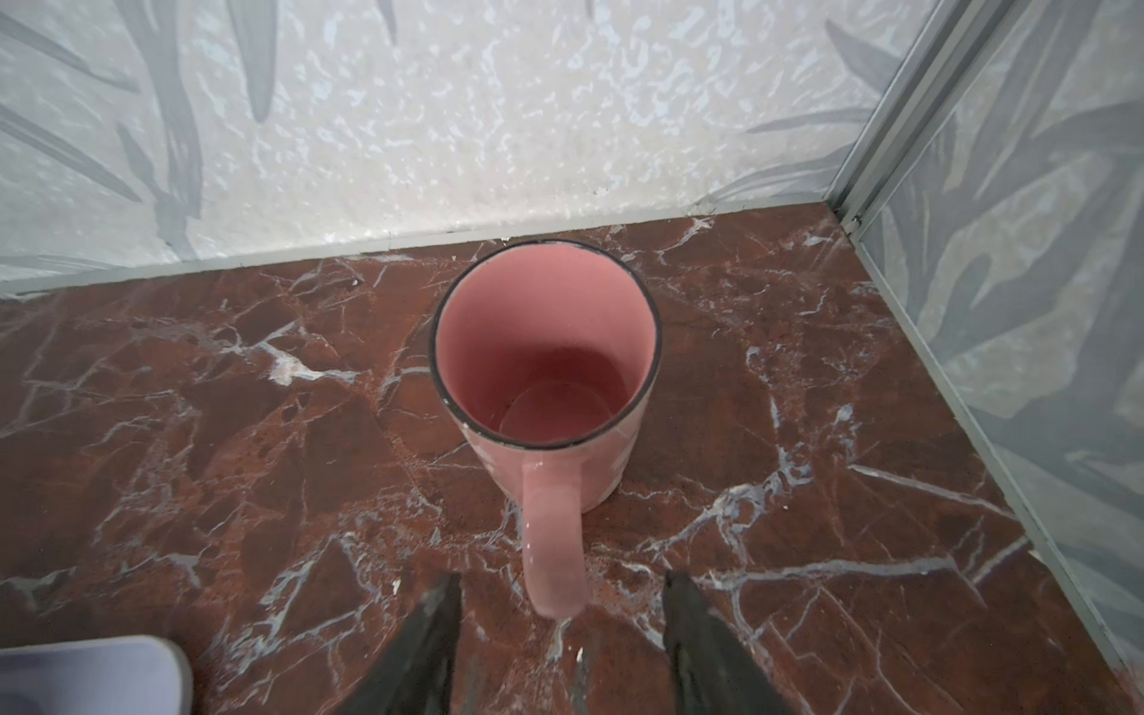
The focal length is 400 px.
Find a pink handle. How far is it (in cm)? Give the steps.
Location: (553, 539)
Edge pixels: (522, 541), (582, 537)
Apparent size = sqrt((582 - 522)**2 + (541 - 537)**2) = 60 px
Physical size ~ 1.8 cm
Distance from the camera = focal length * physical size / apparent size = 400 * 1.8 / 60 = 12.0 cm
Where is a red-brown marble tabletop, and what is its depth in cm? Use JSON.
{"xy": [185, 434], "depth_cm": 26.7}
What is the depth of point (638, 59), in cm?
27.9
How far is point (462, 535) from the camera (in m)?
0.228
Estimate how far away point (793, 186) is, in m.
0.367
